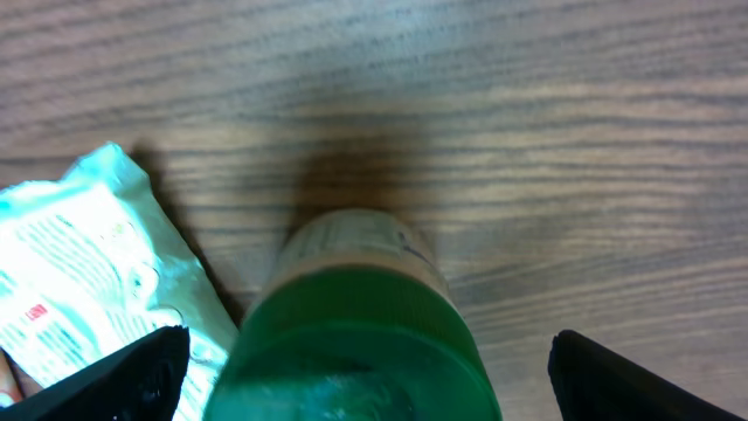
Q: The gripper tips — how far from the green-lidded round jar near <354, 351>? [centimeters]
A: roughly 3.0 cm
